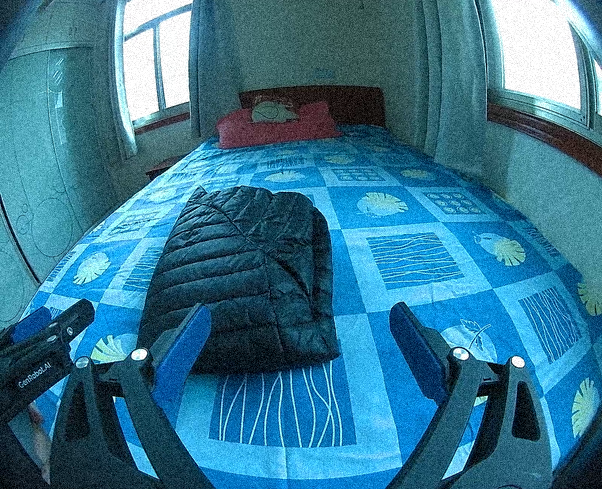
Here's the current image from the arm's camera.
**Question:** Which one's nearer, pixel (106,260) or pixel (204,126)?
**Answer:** pixel (106,260)

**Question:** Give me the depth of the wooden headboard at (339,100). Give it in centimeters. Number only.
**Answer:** 159

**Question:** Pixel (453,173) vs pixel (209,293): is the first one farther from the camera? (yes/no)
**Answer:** Yes.

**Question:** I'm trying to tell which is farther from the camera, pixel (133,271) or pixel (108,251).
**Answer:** pixel (108,251)

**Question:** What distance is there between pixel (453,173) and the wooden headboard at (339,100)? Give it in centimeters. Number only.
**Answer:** 123

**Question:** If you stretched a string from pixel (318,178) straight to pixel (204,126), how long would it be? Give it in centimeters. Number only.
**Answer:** 143

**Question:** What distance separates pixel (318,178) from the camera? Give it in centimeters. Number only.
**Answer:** 75

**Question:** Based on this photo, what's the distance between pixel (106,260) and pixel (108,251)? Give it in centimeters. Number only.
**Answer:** 5

